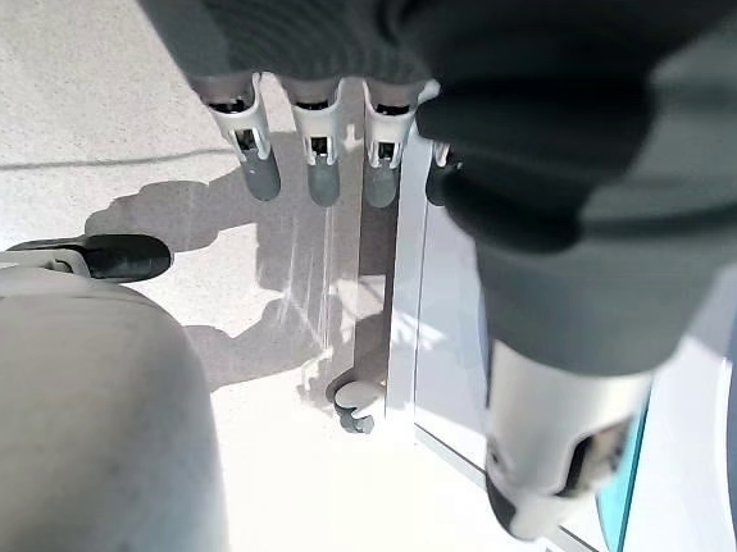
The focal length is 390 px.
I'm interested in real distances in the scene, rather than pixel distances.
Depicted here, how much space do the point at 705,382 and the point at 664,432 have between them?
5.9 cm

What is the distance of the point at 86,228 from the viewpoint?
0.586 m

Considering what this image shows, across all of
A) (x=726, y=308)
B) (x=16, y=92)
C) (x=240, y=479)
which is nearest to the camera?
(x=726, y=308)

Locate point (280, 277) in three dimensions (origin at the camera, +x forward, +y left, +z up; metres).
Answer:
(0.760, 0.172, -0.003)

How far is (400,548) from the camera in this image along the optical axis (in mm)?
990

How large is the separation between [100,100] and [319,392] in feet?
2.073

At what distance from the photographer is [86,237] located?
0.587 m

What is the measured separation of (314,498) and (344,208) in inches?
25.36

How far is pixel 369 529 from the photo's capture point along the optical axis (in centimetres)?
93.3

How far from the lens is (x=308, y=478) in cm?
83.3

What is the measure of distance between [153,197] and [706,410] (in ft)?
2.403

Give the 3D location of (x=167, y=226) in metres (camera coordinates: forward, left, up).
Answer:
(0.649, 0.334, 0.082)

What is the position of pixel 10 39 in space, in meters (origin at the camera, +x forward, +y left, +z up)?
(0.530, 0.475, 0.313)

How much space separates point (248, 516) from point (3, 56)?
2.808 feet

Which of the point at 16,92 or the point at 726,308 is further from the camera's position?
the point at 16,92

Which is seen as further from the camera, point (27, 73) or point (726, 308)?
point (27, 73)

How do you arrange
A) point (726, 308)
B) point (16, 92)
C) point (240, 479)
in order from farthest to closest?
point (240, 479)
point (16, 92)
point (726, 308)

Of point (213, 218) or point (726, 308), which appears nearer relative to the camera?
point (726, 308)

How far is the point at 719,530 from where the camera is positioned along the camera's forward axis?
0.325 m

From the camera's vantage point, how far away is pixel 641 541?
0.378m

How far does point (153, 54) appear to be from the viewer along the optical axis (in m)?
0.621

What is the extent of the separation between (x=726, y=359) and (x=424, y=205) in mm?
421

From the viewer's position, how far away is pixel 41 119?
55.1cm
